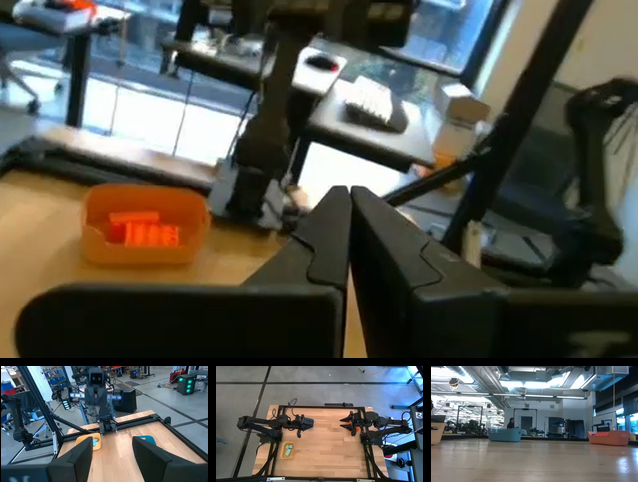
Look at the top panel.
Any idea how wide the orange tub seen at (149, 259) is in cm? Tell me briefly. About 15.9 centimetres across.
